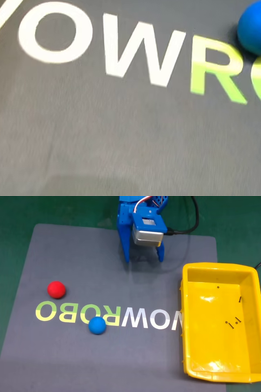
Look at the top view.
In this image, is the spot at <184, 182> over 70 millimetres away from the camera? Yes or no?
Yes

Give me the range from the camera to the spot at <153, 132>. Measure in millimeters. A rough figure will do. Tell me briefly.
Estimated at 131 millimetres.

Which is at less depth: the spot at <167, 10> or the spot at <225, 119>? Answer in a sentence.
The nearer one is the spot at <225, 119>.

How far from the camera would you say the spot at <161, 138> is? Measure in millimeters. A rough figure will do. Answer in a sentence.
It's 130 millimetres away.

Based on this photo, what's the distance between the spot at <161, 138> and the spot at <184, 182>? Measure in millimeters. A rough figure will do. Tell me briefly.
~25 millimetres

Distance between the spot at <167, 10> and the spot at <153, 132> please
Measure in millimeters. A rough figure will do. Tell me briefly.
About 92 millimetres, straight-line.

